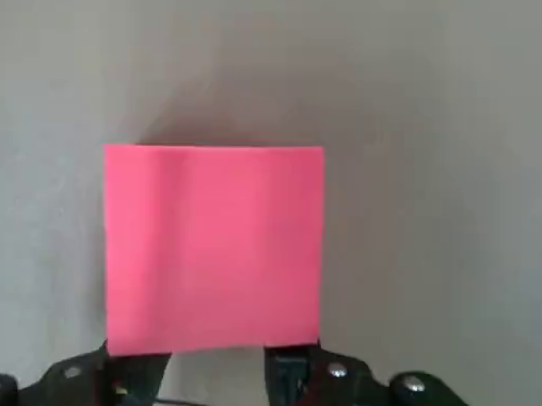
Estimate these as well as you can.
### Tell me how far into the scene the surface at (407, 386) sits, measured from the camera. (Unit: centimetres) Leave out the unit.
10.0

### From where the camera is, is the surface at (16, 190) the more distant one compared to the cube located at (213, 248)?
Yes

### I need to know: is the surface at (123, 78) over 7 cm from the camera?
Yes

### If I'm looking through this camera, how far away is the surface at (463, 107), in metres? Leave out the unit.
0.193

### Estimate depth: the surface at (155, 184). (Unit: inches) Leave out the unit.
4.1

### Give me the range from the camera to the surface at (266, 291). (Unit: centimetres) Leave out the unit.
11.3

